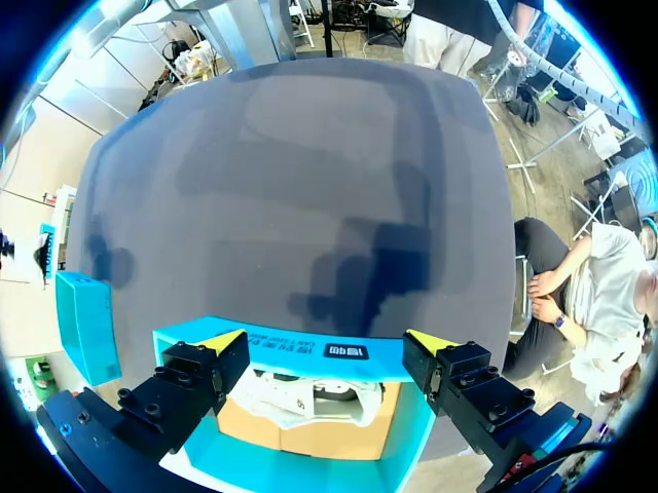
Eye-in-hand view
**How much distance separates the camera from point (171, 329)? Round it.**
~0.24 m

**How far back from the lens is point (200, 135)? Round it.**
~0.40 m

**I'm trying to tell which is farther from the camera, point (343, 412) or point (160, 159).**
point (160, 159)

